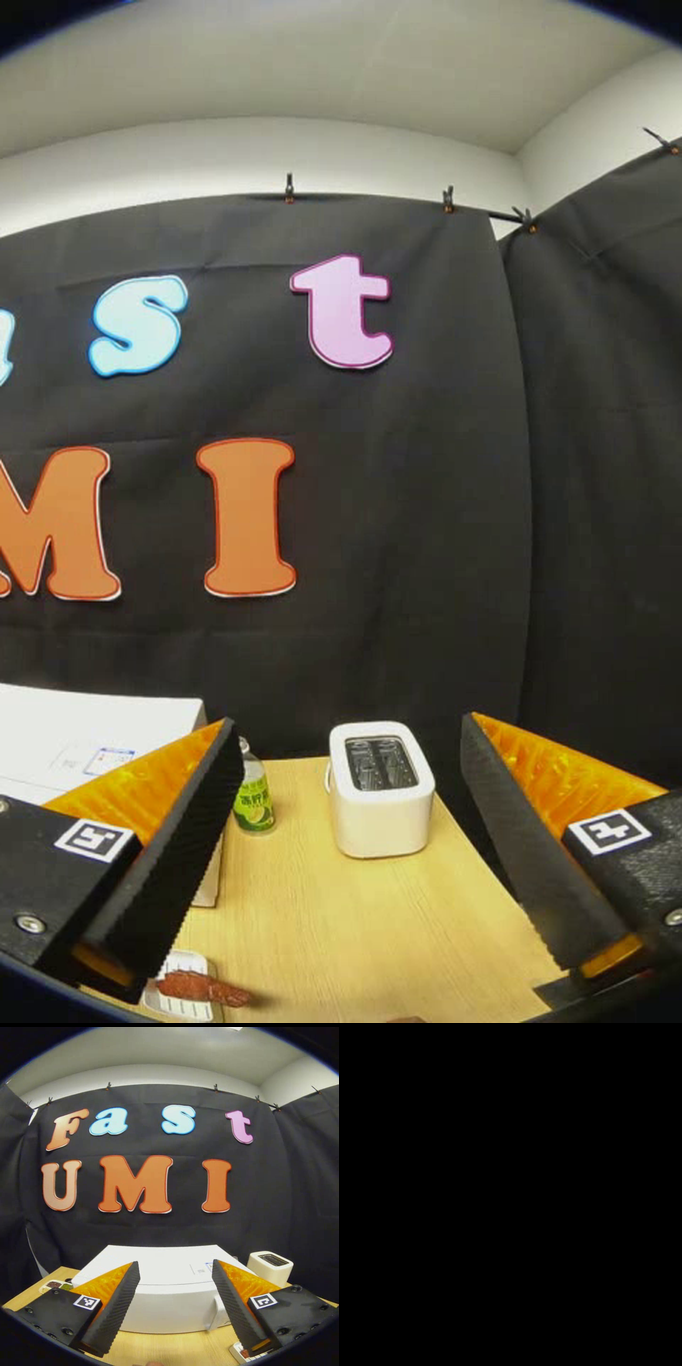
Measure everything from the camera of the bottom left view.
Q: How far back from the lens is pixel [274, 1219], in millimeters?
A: 754 millimeters
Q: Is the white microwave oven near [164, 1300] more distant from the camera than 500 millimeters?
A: no
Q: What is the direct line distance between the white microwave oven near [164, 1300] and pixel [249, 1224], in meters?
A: 0.710 meters
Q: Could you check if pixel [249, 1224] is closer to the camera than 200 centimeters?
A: yes
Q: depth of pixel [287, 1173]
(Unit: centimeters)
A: 77.8 centimeters
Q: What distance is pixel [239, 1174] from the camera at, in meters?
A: 0.765 meters
